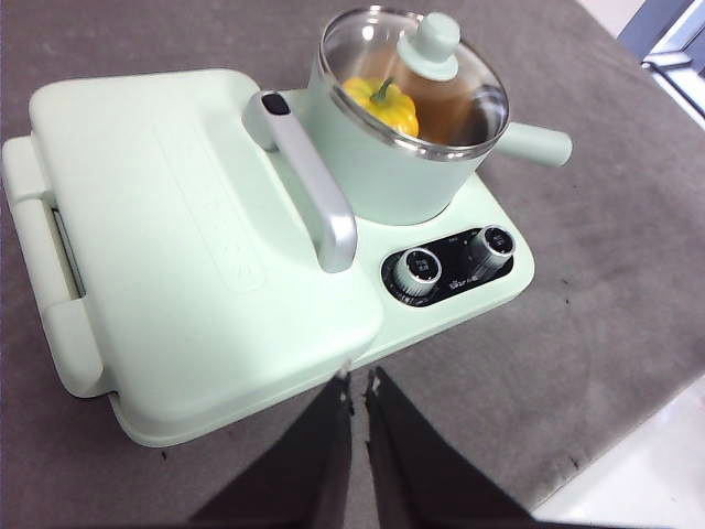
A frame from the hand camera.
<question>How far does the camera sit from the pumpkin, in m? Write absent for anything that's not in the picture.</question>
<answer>approx. 0.405 meters</answer>
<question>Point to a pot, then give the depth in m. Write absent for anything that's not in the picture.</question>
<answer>(397, 164), 0.357 meters</answer>
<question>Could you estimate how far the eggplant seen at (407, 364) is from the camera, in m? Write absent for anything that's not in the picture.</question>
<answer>absent</answer>
